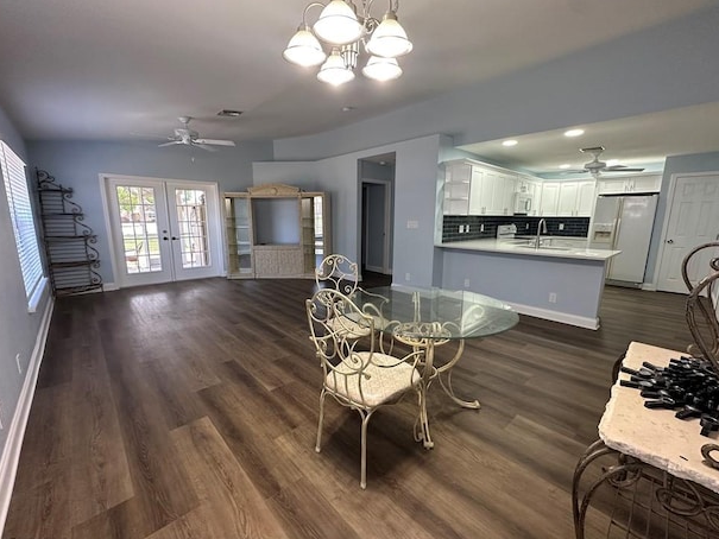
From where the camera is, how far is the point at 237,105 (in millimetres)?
4027

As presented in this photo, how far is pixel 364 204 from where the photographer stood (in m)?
7.16

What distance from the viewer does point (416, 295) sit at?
8.72 ft

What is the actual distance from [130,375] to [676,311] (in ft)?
21.3

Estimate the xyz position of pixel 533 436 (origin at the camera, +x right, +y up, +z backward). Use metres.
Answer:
(1.04, -1.01, -1.87)

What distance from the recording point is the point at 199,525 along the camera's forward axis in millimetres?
1325

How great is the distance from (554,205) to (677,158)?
2.07 m

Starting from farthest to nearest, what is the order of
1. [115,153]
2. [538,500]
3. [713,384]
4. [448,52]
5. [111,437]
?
[115,153] → [448,52] → [111,437] → [538,500] → [713,384]

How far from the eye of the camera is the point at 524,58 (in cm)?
313

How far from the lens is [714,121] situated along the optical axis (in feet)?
10.3

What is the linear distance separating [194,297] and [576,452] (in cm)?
504

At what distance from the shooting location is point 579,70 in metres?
3.10

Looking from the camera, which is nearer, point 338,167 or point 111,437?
point 111,437

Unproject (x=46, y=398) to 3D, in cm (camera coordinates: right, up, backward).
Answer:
(-226, -93, -223)

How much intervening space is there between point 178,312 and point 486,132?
181 inches

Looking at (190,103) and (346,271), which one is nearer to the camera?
(190,103)

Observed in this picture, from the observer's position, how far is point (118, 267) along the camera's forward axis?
5.54 meters

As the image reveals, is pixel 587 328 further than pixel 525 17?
Yes

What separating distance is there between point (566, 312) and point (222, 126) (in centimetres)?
561

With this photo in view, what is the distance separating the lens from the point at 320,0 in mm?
2214

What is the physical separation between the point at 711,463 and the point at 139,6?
138 inches

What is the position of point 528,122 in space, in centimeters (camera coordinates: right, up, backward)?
(189, 165, -353)

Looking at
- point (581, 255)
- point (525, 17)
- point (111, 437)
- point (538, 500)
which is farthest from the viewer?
point (581, 255)
